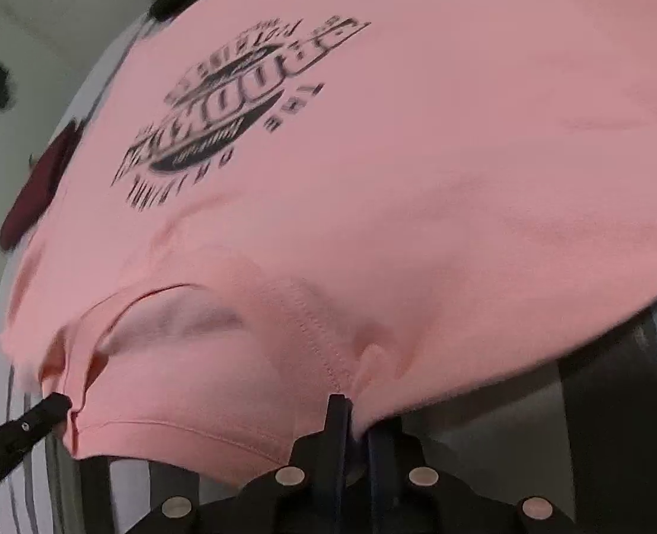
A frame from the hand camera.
Q: Check: the spot at pixel (x=283, y=118) nearer than 50 cm to camera?
A: Yes.
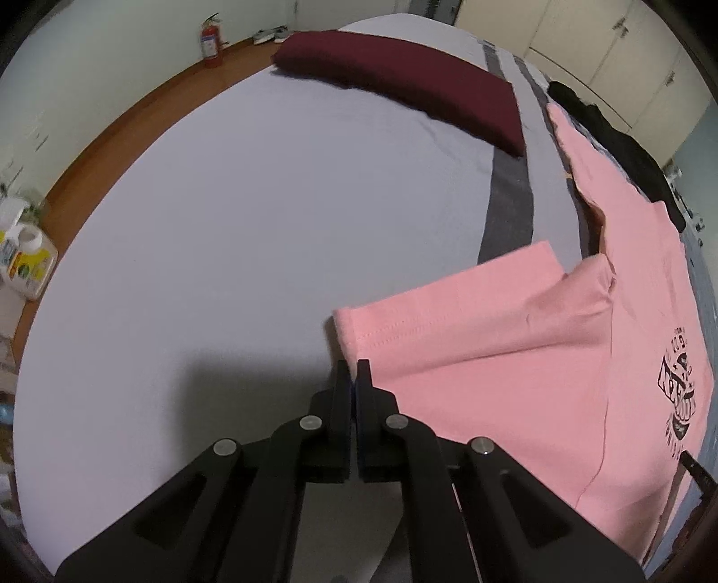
Q: Check: the spot at pixel (x=523, y=212) nearer than 40 cm to camera?
A: Yes.
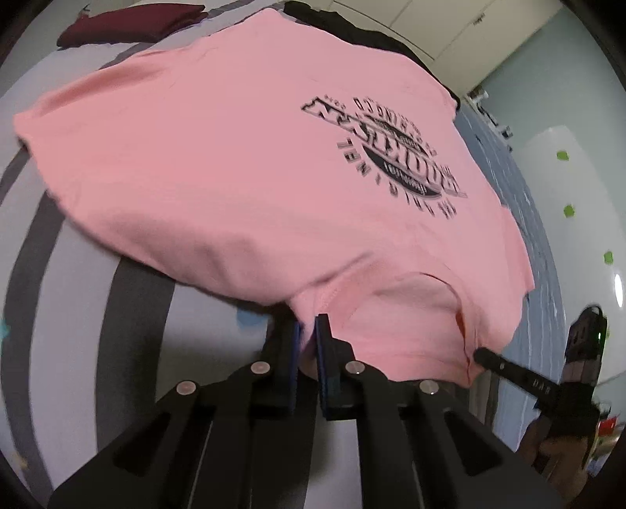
Q: Check: the spot at pixel (x=205, y=270) nearer than 16 cm to camera?
A: Yes.
